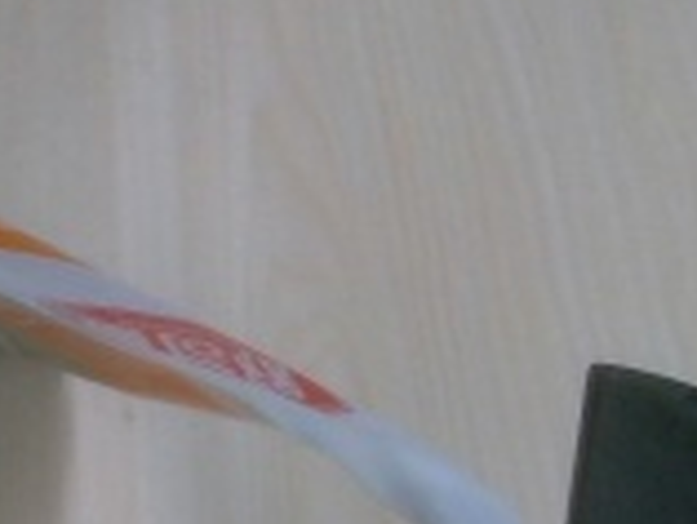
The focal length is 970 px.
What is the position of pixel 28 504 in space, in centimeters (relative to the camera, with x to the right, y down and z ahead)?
(-8.8, 6.6, 25.1)

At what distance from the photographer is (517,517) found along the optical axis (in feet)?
1.064

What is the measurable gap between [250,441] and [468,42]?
0.609ft

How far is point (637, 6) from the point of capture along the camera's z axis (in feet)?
1.451

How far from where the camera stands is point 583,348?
14.30 inches

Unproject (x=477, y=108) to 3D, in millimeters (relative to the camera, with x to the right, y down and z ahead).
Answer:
(46, -56, 381)

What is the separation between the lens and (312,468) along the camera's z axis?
0.296 m

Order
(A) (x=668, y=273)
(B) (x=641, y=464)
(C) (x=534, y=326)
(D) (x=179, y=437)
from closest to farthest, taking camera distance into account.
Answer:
(B) (x=641, y=464)
(D) (x=179, y=437)
(C) (x=534, y=326)
(A) (x=668, y=273)

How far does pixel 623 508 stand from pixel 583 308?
0.278 metres

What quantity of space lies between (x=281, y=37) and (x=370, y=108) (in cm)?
4.0

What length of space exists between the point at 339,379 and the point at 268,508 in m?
0.050

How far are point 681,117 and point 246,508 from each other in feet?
0.843

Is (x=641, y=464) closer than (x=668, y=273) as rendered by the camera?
Yes

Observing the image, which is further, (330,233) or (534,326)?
(534,326)

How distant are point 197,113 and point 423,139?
87mm

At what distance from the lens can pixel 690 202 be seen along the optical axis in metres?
0.415

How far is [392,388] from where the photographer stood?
320 millimetres

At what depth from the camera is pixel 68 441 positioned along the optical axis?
263mm

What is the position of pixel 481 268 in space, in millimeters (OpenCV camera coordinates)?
(45, 3, 355)

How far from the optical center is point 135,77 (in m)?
0.316

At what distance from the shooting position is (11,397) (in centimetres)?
25.9

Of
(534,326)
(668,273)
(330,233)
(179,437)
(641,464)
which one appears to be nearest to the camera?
(641,464)
